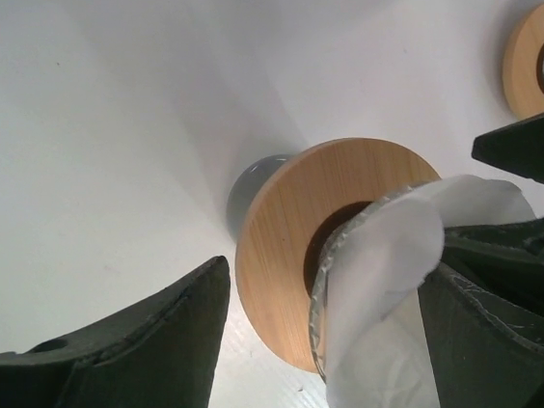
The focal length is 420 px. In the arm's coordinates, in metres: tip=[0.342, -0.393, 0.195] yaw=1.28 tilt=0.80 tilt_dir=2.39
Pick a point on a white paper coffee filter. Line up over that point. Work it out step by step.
White paper coffee filter: at (386, 252)
Spot straight below the gripper: (323, 264)
Offset right in the picture ≈ 0.009 m
Offset up in the picture ≈ 0.010 m
Picture right, in the arm's axes = (cos(yaw), sin(yaw)) = (cos(1.28), sin(1.28)) = (0.287, 0.958)
Picture up, in the arm's axes = (-sin(yaw), cos(yaw)) = (-0.958, 0.287)
Move = offset right · picture right + offset up · picture up = 0.009 · (0.287, 0.958) + 0.010 · (-0.958, 0.287) = (-0.007, 0.011) m
New position = tip + move = (0.342, -0.393) + (-0.007, 0.011) = (0.335, -0.382) m
Distance to move = √((-0.007)² + 0.011²) = 0.013 m
Lined up before the move (within 0.02 m)? 0.013 < 0.02, so yes
